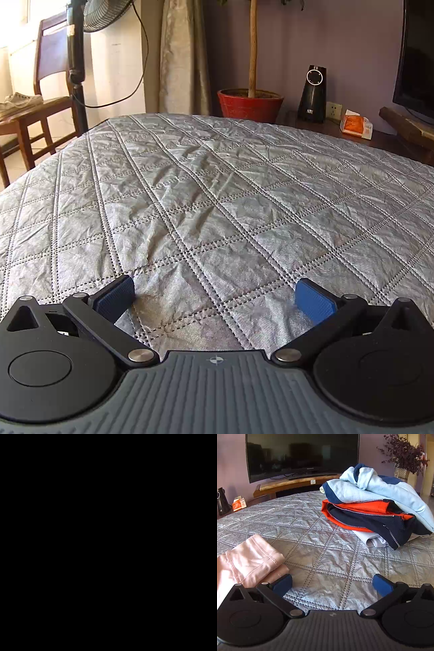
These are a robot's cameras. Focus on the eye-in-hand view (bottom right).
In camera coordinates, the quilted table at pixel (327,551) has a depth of 17.2 cm.
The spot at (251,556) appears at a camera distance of 15.9 cm.
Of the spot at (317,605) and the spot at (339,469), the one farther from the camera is the spot at (339,469).
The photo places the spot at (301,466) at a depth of 85.8 cm.
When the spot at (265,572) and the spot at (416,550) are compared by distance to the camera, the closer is the spot at (265,572).
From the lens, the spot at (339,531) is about 21.1 cm away.
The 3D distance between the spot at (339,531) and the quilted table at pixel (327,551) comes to 5.4 cm.
